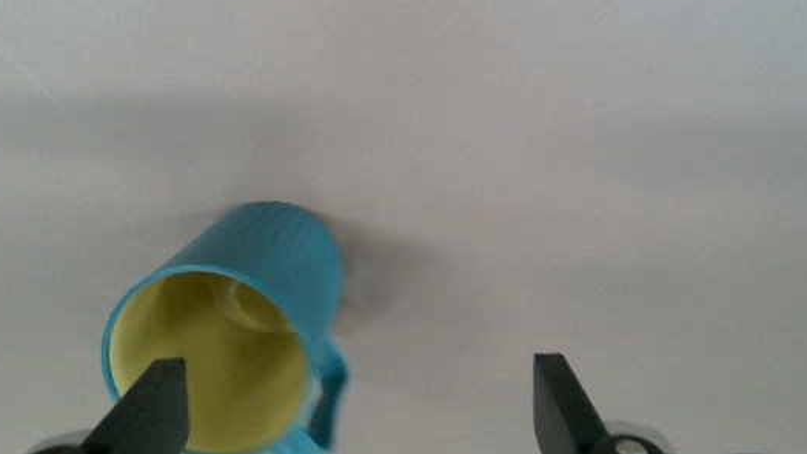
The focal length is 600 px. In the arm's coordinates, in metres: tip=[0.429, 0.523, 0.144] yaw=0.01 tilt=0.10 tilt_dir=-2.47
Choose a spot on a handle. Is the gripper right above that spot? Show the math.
Handle: pixel (310, 443)
Going straight down, the gripper lands at: (399, 219)
Error right in the image: about -0.038 m
Error up in the image: about -0.092 m
Image right, in the arm's axes = (cos(yaw), sin(yaw)) = (cos(0.01), sin(0.01)) = (1.000, 0.010)
Image up, in the arm's axes = (-sin(yaw), cos(yaw)) = (-0.010, 1.000)
Move = error right * image right + error up * image up = -0.038 * (1.000, 0.010) + (-0.092) * (-0.010, 1.000) = (-0.037, -0.092) m
Target = tip + move = (0.429, 0.523) + (-0.037, -0.092) = (0.392, 0.431) m
Length of the move = sqrt((-0.037)^2 + (-0.092)^2) = 0.099 m
Lined up (within 0.02 m)? 0.099 >= 0.02, so no
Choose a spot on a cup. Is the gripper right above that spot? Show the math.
Cup: pixel (241, 305)
Going straight down, the gripper lands at: (399, 219)
Error right in the image: about -0.080 m
Error up in the image: about -0.042 m
Image right, in the arm's axes = (cos(yaw), sin(yaw)) = (cos(0.01), sin(0.01)) = (1.000, 0.010)
Image up, in the arm's axes = (-sin(yaw), cos(yaw)) = (-0.010, 1.000)
Move = error right * image right + error up * image up = -0.080 * (1.000, 0.010) + (-0.042) * (-0.010, 1.000) = (-0.080, -0.043) m
Target = tip + move = (0.429, 0.523) + (-0.080, -0.043) = (0.349, 0.480) m
Length of the move = sqrt((-0.080)^2 + (-0.043)^2) = 0.091 m
Lined up (within 0.02 m)? 0.091 >= 0.02, so no
